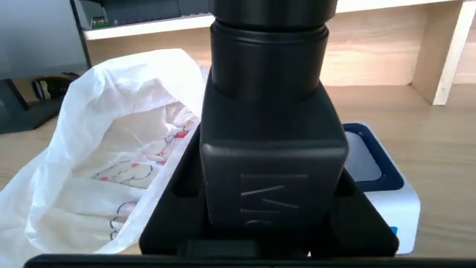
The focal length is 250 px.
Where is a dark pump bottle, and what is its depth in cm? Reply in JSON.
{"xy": [275, 147], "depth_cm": 5.5}
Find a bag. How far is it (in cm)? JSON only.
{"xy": [79, 198], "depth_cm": 30.9}
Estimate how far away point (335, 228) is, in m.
0.07
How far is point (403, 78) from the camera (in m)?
0.50
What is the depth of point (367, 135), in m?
0.25
